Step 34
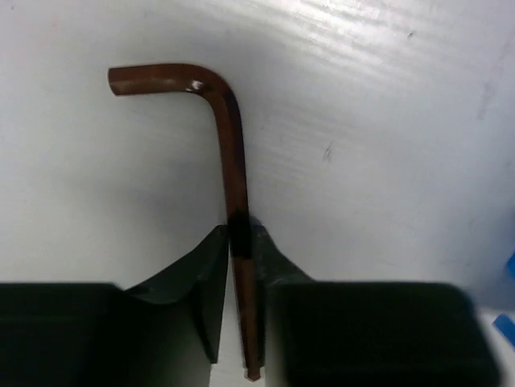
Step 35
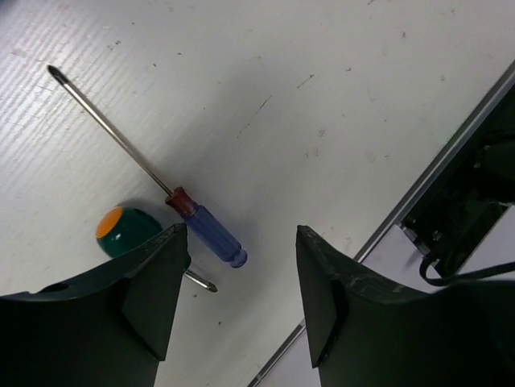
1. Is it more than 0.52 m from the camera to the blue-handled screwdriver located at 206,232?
Nope.
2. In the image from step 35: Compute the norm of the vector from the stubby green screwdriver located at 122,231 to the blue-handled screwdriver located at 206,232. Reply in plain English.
The blue-handled screwdriver located at 206,232 lies at a distance from the stubby green screwdriver located at 122,231 of about 0.057 m.
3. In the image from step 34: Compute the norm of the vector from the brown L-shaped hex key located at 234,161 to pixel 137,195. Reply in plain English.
The brown L-shaped hex key located at 234,161 and pixel 137,195 are 0.047 m apart.
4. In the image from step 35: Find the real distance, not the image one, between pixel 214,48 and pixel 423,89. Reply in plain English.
The estimated distance from pixel 423,89 to pixel 214,48 is 0.179 m.
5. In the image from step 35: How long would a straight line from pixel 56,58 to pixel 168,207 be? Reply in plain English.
Between pixel 56,58 and pixel 168,207, the distance is 0.107 m.
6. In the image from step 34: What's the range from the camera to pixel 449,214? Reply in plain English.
The camera's distance to pixel 449,214 comes out to 0.147 m.
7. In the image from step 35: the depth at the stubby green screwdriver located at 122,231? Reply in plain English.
The depth of the stubby green screwdriver located at 122,231 is 0.182 m.
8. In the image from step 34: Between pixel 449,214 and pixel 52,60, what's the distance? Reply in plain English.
In the real scene, pixel 449,214 and pixel 52,60 are separated by 0.181 m, point to point.
